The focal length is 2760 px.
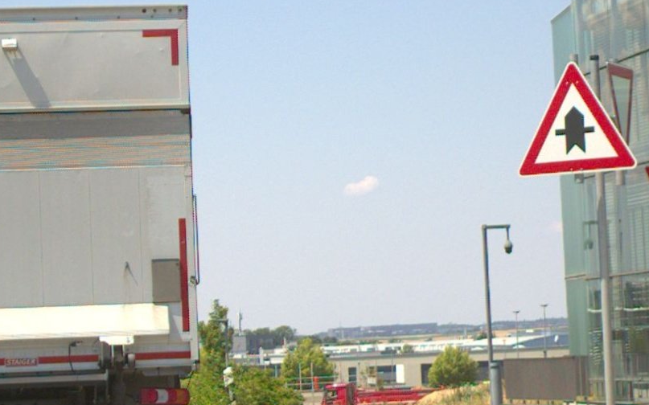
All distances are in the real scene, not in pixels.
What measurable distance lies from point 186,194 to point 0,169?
4.23ft

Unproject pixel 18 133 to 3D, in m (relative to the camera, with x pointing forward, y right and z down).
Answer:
(18.87, -2.09, -0.47)

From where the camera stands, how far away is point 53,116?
62.1 feet

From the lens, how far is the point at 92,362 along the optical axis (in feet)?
62.1

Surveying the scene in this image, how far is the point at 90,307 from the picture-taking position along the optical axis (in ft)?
61.8

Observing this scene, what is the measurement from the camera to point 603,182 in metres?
18.3

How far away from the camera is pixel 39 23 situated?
18.9 meters

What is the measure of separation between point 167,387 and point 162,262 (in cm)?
147

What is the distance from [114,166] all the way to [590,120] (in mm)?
3267

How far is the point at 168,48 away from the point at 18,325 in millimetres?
2158

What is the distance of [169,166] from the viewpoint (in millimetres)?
18949

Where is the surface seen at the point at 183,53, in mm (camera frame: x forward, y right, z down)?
(19034, -972, -1020)

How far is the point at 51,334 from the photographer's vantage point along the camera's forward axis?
1875 centimetres

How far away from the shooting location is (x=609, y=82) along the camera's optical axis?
18.3 meters

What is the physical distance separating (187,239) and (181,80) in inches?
43.1

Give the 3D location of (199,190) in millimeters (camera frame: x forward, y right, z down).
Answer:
(18989, -864, -81)

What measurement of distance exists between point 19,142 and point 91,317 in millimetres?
1280

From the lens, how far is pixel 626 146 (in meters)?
18.2
